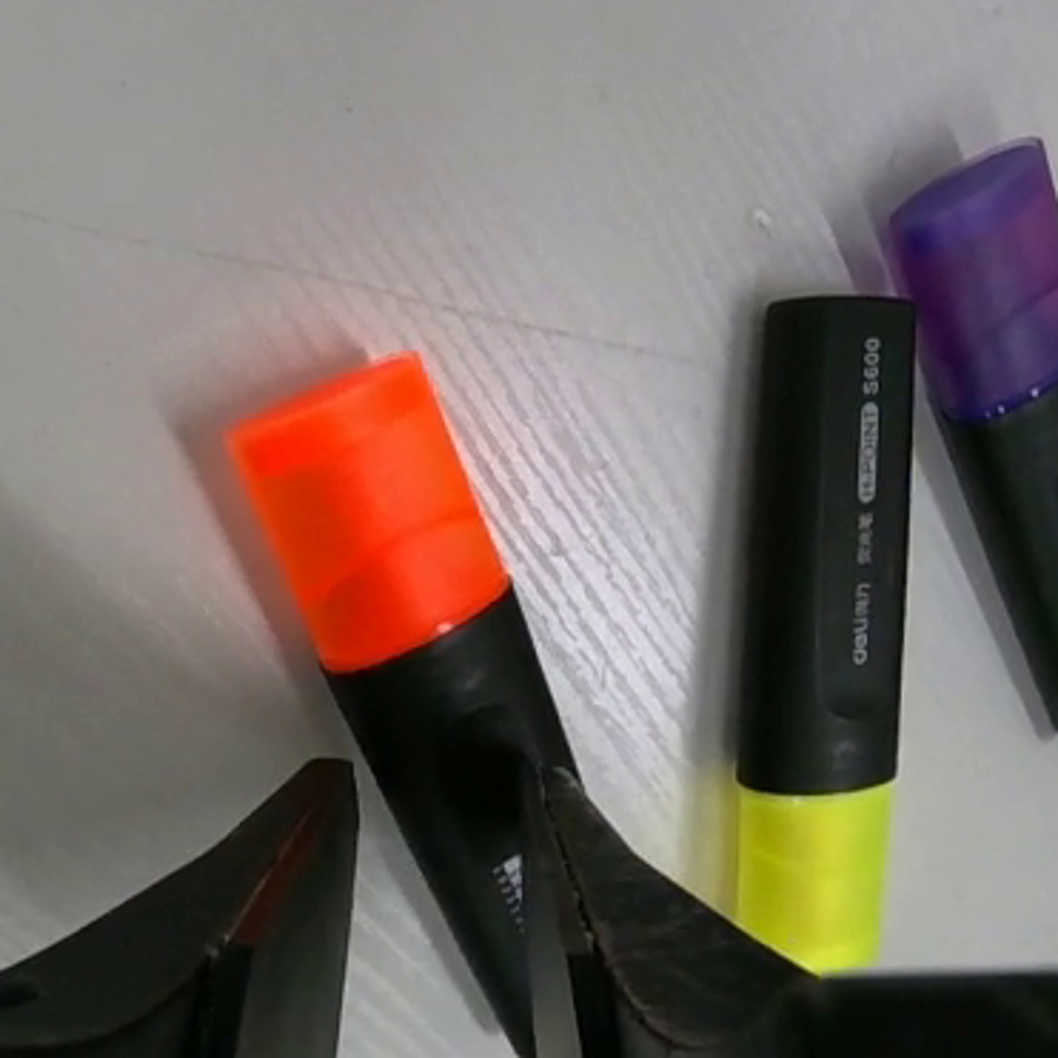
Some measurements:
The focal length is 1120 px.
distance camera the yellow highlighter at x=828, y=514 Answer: 0.160 metres
